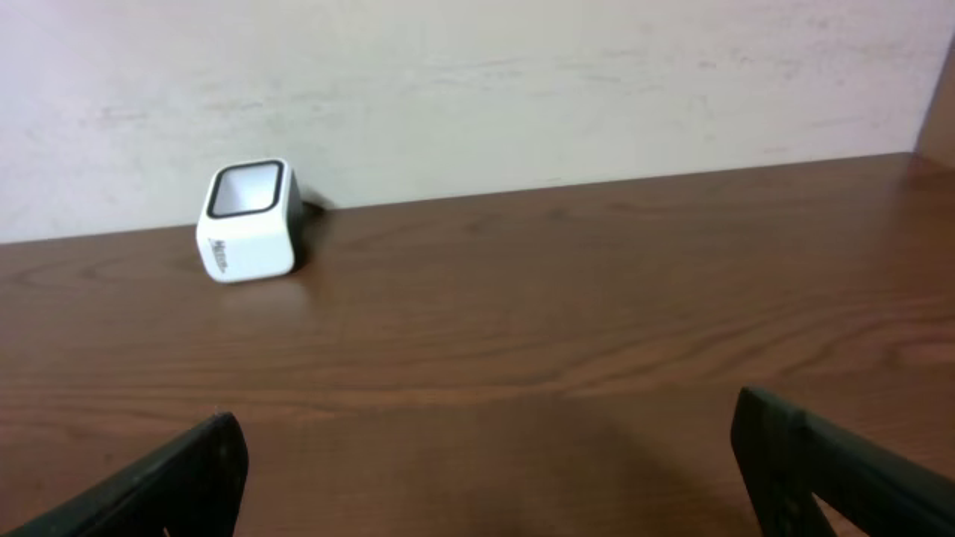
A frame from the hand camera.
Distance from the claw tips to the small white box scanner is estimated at 43.6 centimetres.
